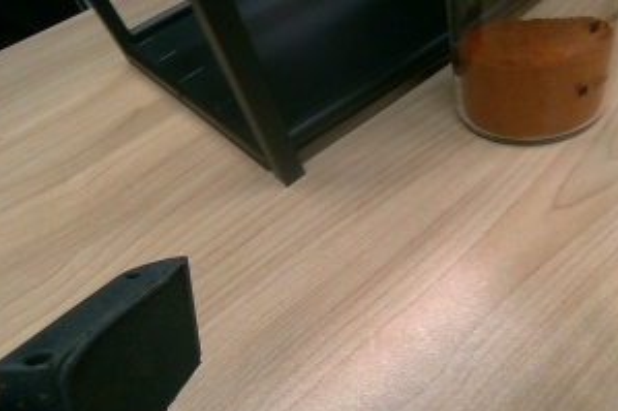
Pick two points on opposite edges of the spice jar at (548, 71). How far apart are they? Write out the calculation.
Physical span ≈ 5.8 cm
Edges: (455, 71), (610, 71)
Span in pixels = 610 - 455 = 155 px
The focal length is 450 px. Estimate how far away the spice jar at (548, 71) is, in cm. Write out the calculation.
Distance from the camera = focal length * physical span / span in pixels = 450 * 5.8 / 155 = 16.8 cm
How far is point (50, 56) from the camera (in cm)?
38.8
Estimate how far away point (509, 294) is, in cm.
14.5
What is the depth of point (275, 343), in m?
0.152
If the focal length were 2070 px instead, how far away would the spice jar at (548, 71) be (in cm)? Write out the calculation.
Distance from the camera = focal length * physical span / span in pixels = 2070 * 5.8 / 155 = 77.5 cm
